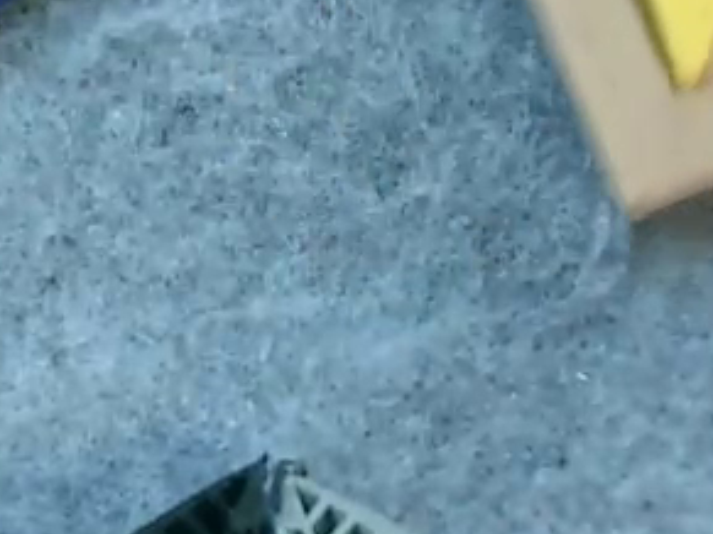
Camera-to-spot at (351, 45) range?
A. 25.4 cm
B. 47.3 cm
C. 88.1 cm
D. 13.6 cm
D.
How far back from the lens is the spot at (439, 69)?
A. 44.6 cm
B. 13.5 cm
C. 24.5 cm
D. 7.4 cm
B.
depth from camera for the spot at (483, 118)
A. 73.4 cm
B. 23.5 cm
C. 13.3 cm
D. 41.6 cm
C.
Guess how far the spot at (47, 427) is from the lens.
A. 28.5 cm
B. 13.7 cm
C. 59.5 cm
B.
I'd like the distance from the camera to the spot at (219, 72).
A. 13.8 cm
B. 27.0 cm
A.
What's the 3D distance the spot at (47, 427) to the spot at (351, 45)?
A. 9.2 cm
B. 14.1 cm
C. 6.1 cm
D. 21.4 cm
C.
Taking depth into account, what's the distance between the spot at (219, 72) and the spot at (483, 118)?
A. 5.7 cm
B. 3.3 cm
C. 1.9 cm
B.
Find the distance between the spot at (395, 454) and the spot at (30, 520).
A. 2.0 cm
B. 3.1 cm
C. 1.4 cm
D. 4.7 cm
D.
